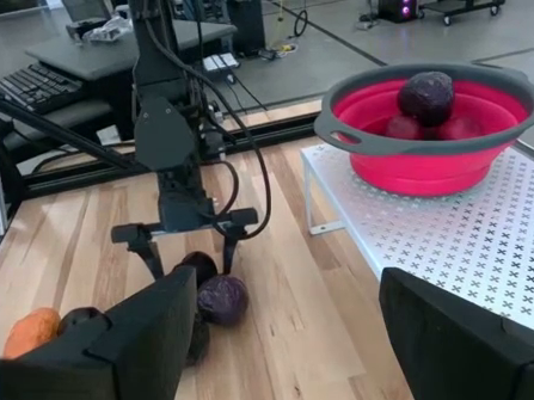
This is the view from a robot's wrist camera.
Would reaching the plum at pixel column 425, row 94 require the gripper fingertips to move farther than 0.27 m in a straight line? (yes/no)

yes

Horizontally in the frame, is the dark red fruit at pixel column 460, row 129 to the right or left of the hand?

right

